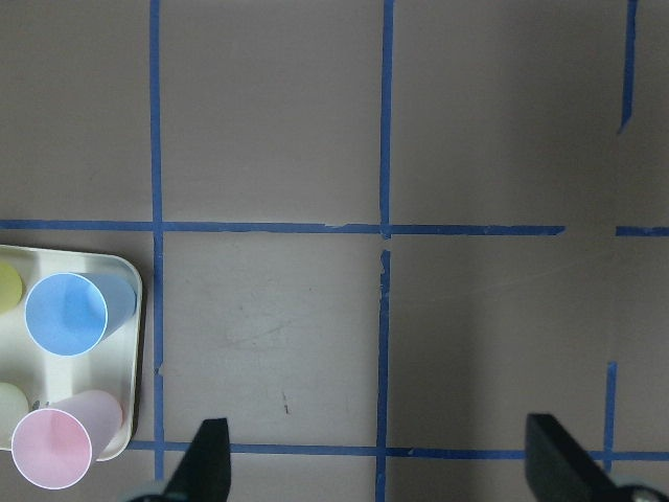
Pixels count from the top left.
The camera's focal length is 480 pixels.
What is the distance between the camera and the spot at (411, 18) in centimeters? Just the number.
49.2
Under 20 cm from the camera, the spot at (379, 451)? Answer yes or no.
No
If I'm looking through this camera, how far away is the spot at (635, 160) in centimeters? Just the number.
49.7
Need depth of the spot at (305, 97) from the camera. Measure in centimeters. Just the number.
50.0
